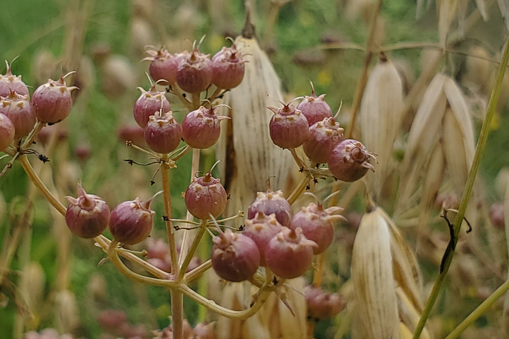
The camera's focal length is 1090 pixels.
estimated depth of the dried oat husk near 378,298:
120 mm
depth reading for the cluster of pink seeds near 273,239:
98 mm
the spot at pixel 169,74 range from camera:
110 mm
the cluster of pink seeds near 273,239 → the dried oat husk near 378,298 length:
27 mm
